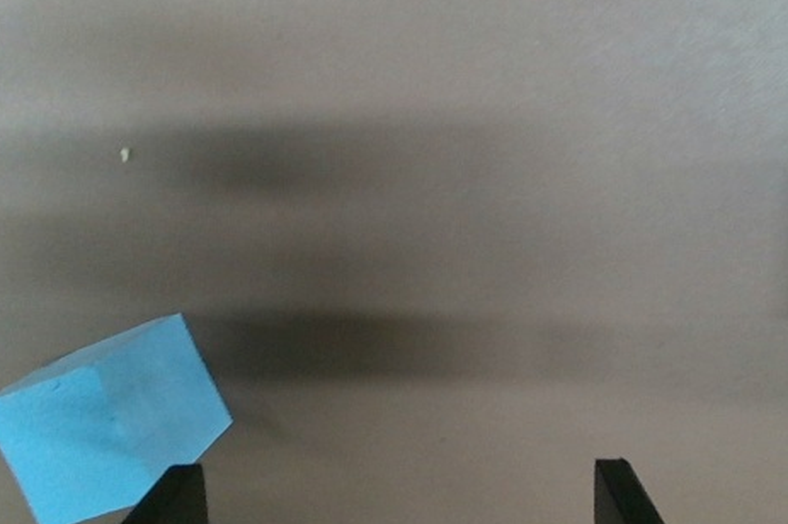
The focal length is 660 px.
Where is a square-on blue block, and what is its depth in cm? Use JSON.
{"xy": [91, 427], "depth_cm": 22.4}
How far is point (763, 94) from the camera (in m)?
0.246
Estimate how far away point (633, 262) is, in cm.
26.6
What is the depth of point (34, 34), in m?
0.278
